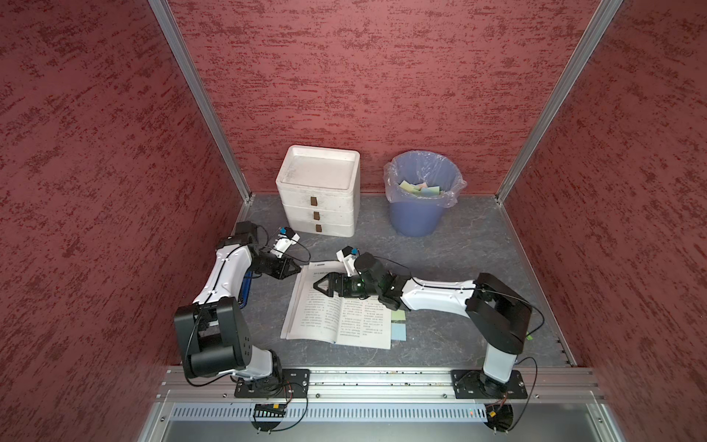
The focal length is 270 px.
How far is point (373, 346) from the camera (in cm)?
81.8
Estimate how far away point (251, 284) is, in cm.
95.0
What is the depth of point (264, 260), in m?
0.719
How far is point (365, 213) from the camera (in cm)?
117.0
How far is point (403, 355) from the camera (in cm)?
80.6
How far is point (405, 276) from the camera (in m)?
0.670
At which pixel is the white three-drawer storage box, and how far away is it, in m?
(320, 193), 0.907 m
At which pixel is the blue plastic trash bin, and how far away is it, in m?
(419, 197), 0.846 m
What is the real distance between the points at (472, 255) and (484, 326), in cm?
58.8
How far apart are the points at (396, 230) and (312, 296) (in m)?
0.427
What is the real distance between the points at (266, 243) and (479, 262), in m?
0.769
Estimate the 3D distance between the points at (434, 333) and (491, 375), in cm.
22.6
